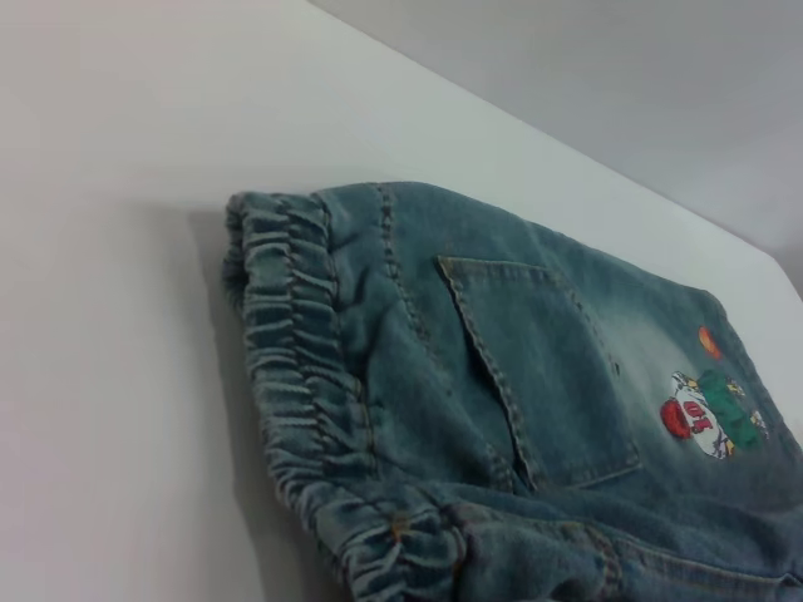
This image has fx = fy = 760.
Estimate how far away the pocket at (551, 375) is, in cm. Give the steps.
Real size: about 12.8 cm
Opposite edges: (508, 262), (592, 483)
Size in pixels = sqrt((592 - 508)^2 + (483 - 262)^2) = 236 px
Distance from the camera = focal length * real size / size in pixels = 760 * 12.8 / 236 = 41.2 cm
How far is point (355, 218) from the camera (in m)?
0.355
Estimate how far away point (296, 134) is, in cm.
39.3
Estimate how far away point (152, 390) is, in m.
0.265
